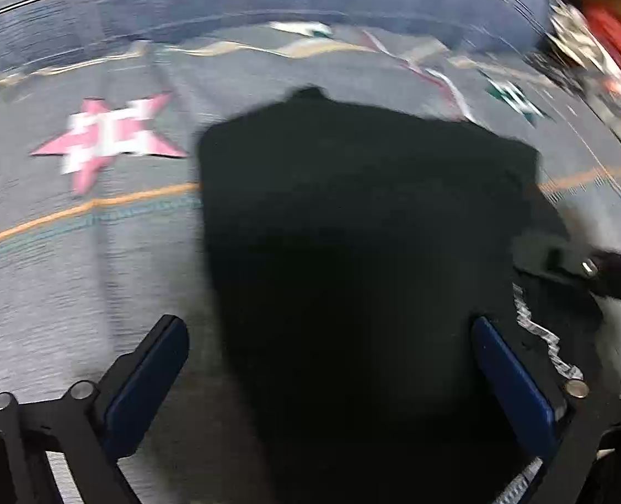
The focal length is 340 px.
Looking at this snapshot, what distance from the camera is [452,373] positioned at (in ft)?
0.354

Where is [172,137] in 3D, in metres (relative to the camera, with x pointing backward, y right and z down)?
(-0.181, -0.082, -0.066)

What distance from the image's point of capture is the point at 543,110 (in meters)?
0.314

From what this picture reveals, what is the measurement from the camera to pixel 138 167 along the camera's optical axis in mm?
165

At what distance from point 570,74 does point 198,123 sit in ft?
2.062

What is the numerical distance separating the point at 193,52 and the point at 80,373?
0.265 metres

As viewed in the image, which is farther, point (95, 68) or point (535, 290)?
point (95, 68)

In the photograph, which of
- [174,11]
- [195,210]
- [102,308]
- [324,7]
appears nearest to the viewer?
[102,308]

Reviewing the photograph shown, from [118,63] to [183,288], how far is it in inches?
8.93

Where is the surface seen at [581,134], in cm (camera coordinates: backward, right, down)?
(-31.6, 35.0, -14.3)

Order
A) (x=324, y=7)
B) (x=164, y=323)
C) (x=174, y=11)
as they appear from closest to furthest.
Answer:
1. (x=164, y=323)
2. (x=174, y=11)
3. (x=324, y=7)

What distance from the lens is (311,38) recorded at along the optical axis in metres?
0.292

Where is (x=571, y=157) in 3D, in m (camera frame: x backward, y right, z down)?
(-0.268, 0.273, -0.092)

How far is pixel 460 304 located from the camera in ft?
0.384

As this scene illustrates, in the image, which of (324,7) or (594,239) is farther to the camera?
(324,7)

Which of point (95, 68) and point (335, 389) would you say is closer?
point (335, 389)

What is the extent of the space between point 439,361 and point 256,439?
7.4cm

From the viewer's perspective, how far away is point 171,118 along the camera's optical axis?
189 mm

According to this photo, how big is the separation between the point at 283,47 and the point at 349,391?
0.949 feet

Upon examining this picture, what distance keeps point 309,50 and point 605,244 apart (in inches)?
12.83

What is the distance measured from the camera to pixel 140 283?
13.5cm

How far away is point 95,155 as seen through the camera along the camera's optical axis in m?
0.164

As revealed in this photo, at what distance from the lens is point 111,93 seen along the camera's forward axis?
198 mm
